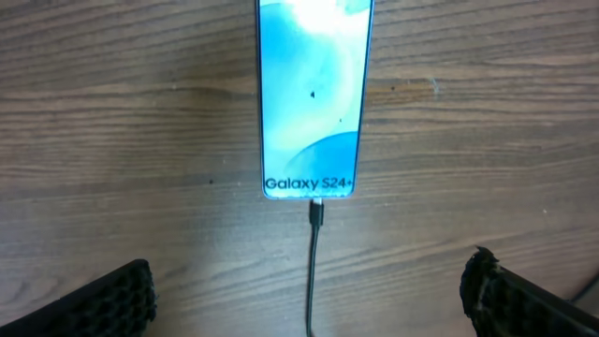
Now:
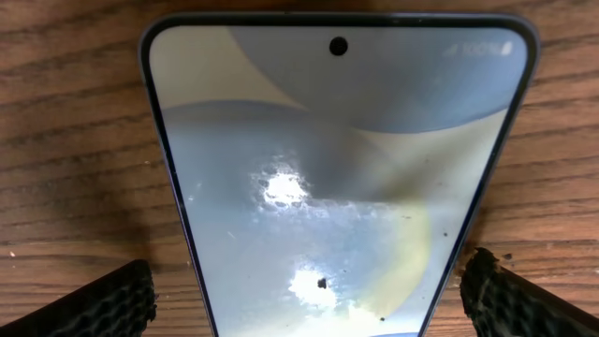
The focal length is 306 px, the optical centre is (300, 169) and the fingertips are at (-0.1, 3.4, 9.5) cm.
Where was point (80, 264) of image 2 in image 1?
[203, 93]
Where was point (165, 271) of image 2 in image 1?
[241, 98]
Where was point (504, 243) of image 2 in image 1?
[389, 80]
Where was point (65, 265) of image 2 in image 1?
[197, 94]
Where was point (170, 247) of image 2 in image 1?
[248, 82]
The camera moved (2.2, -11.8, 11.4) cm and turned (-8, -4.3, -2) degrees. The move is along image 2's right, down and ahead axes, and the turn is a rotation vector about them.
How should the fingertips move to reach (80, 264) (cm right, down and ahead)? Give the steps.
Match in image 1: (203, 93)
Lens distortion: small
Without the rotation = (203, 93) rotated by (8, 4.3, 2) degrees = (227, 45)
Disparity in y = 45 − 264 = -219 px
Pixels from centre = 45 − 169 = -124 px
Depth = (focal length × move down − pixels from centre × move ahead) / disparity = (306 × (-11.8) − (-124) × 11.4) / (-219) = (-3610.8 − (-1413.6)) / (-219) = -2197.2 / (-219) = 10.0 cm
Right of the camera = (x − centre x) × depth / focal length = (80 − 300) × 10.0 / 306 = -7.2 cm
Down from the camera = (y − centre y) × depth / focal length = (264 − 169) × 10.0 / 306 = 3.1 cm
From the fingertips = (right, down, depth) − fingertips = (-7.2, 3.1, 10.0) − (-0.1, 3.4, 9.5) = (-7.1, -0.3, 0.5) cm
Between the fingers? no
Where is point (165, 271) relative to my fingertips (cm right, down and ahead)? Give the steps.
Match in image 1: (241, 98)
Lens distortion: small
Without the rotation = (241, 98) rotated by (8, 4.3, 2) degrees = (266, 51)
Disparity in y = 51 − 271 = -220 px
Pixels from centre = 51 − 169 = -118 px
Depth = (focal length × move down − pixels from centre × move ahead) / disparity = (306 × (-11.8) − (-118) × 11.4) / (-220) = (-3610.8 − (-1345.2)) / (-220) = -2265.6 / (-220) = 10.3 cm
Right of the camera = (x − centre x) × depth / focal length = (165 − 300) × 10.3 / 306 = -4.5 cm
Down from the camera = (y − centre y) × depth / focal length = (271 − 169) × 10.3 / 306 = 3.4 cm
From the fingertips = (right, down, depth) − fingertips = (-4.5, 3.4, 10.3) − (-0.1, 3.4, 9.5) = (-4.4, 0.0, 0.8) cm
Between the fingers? maybe
